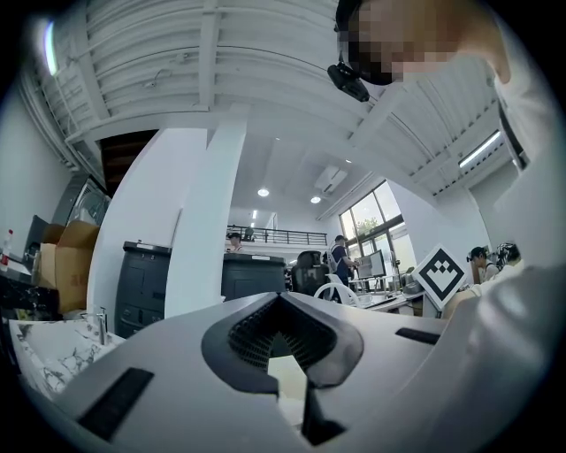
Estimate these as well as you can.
more distant of the surface at (x=240, y=171) / the surface at (x=284, y=144) ... The surface at (x=240, y=171).
d_depth(the surface at (x=301, y=212), the surface at (x=355, y=180)) ... 2.47 meters.
the surface at (x=402, y=209) compared to the surface at (x=219, y=240), nearer ... The surface at (x=219, y=240).
the surface at (x=396, y=236) depth estimate ... 4.48 meters.
estimated 3D distance, the surface at (x=396, y=236) to the surface at (x=301, y=212) ... 5.17 meters.
measured distance the surface at (x=355, y=180) to the surface at (x=402, y=209) ... 2.41 meters.
straight-line distance the surface at (x=219, y=240) to the surface at (x=240, y=171) ... 6.25 meters.
